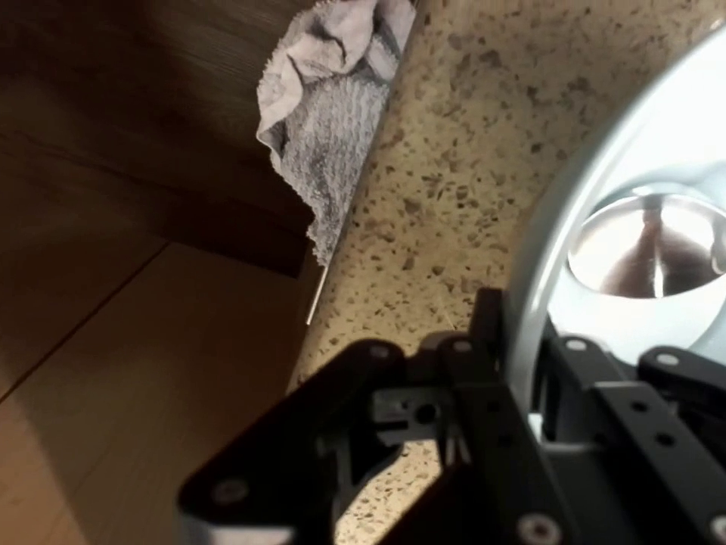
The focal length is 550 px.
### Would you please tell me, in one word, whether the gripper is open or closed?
Closed

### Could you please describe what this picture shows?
A black gripper holds the rim of a pale, curved dish with a shiny, rounded metallic object in it, above a speckled beige countertop with a crumpled grey cloth at its edge.

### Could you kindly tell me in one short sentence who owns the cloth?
I'm sorry, but the photo can't tell me who owns it.

### Is the camera more than 0.13 m away from the cloth at pixel <329, 113>?
Yes

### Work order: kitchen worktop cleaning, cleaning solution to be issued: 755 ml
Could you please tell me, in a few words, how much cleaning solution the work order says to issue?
755 ml

